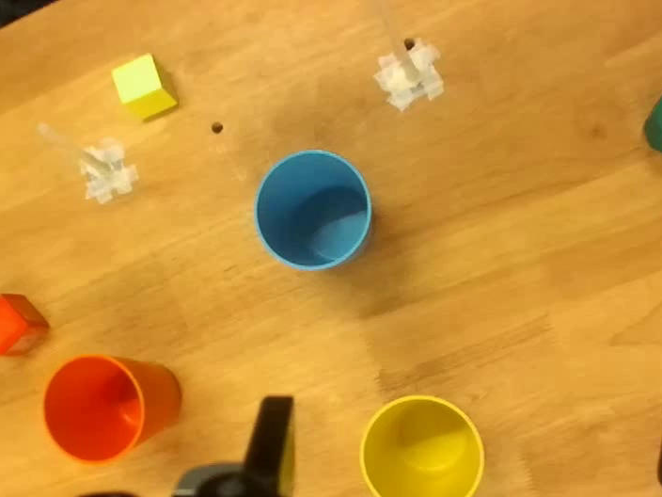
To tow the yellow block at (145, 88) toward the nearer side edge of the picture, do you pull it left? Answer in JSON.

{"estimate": "yes"}

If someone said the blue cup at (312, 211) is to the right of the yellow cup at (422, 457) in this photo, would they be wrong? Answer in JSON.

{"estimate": "yes"}

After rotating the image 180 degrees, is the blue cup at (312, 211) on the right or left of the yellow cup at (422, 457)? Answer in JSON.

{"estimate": "right"}

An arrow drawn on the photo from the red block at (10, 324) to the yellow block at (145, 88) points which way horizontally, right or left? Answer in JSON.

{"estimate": "right"}

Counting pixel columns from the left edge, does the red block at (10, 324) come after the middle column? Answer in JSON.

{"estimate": "no"}

